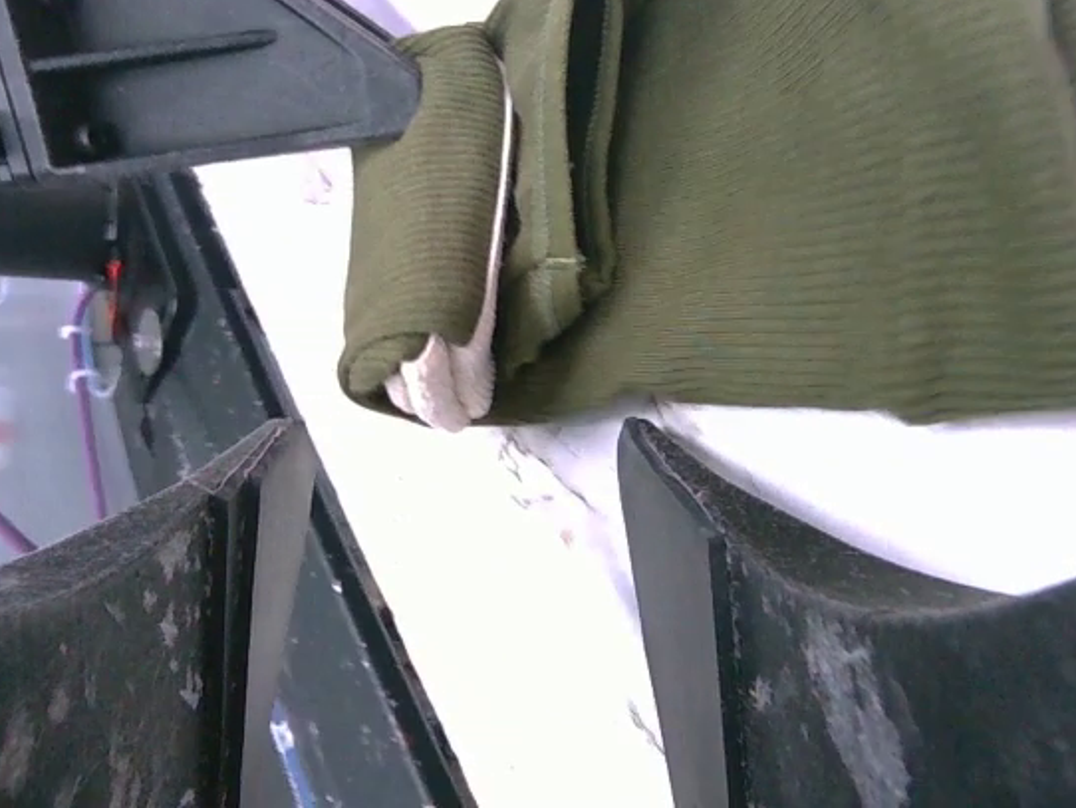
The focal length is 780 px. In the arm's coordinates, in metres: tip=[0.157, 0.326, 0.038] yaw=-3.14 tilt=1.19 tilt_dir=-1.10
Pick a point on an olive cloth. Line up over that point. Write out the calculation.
Olive cloth: at (818, 163)
Going straight down, the gripper lands at: (570, 436)
Error right in the picture ≈ 0.061 m
Error up in the picture ≈ 0.043 m
Picture right, in the arm's axes = (cos(yaw), sin(yaw)) = (cos(-3.14), sin(-3.14)) = (-1.000, -0.002)
Picture up, in the arm's axes = (-sin(yaw), cos(yaw)) = (0.002, -1.000)
Move = error right × picture right + error up × picture up = 0.061 × (-1.000, -0.002) + 0.043 × (0.002, -1.000) = (-0.061, -0.043) m
New position = tip + move = (0.157, 0.326) + (-0.061, -0.043) = (0.096, 0.283) m
Length of the move = √((-0.061)² + (-0.043)²) = 0.075 m
Lined up already (within 0.02 m)? 0.075 ≥ 0.02, so no
